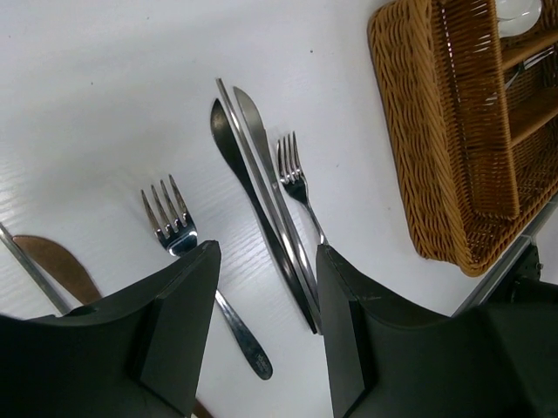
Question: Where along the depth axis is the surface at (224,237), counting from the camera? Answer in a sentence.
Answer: Its depth is about 0.252 m.

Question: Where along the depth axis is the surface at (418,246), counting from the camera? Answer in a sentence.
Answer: Its depth is about 0.380 m.

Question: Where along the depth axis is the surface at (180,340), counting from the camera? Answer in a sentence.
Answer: Its depth is about 0.097 m.

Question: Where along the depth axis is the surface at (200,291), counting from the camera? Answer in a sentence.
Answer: Its depth is about 0.120 m.

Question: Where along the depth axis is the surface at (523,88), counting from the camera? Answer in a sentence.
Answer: Its depth is about 0.493 m.

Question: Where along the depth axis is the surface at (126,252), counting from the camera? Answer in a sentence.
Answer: Its depth is about 0.214 m.

